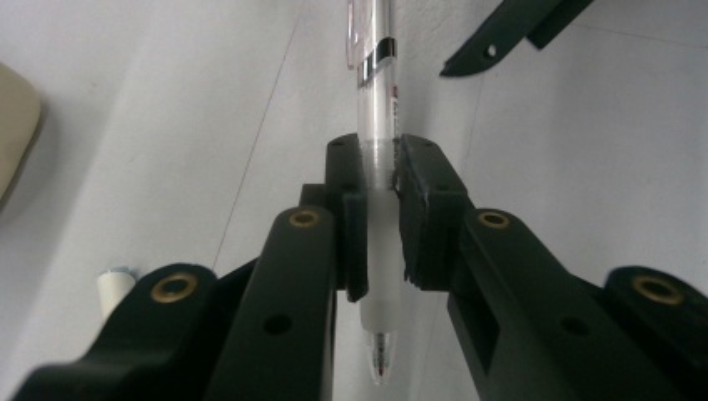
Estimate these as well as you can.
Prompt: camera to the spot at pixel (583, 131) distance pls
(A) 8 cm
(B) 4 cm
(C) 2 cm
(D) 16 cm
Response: (D) 16 cm

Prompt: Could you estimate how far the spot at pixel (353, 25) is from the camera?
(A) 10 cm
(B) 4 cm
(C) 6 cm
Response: (A) 10 cm

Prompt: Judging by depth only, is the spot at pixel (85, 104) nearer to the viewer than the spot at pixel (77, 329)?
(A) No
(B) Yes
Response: (A) No

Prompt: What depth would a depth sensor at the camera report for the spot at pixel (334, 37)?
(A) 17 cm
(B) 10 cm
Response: (A) 17 cm

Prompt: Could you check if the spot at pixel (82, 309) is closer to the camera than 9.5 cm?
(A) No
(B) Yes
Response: (A) No

